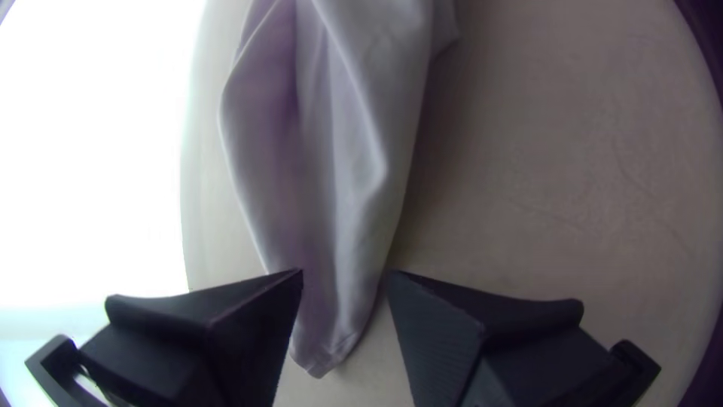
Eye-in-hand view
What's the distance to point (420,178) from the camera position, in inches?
4.6 inches
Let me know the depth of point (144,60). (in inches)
15.3 inches
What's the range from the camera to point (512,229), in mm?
90 millimeters
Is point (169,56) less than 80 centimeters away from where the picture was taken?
yes
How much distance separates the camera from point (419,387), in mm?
73 millimeters
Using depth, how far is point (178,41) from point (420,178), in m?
0.679 meters
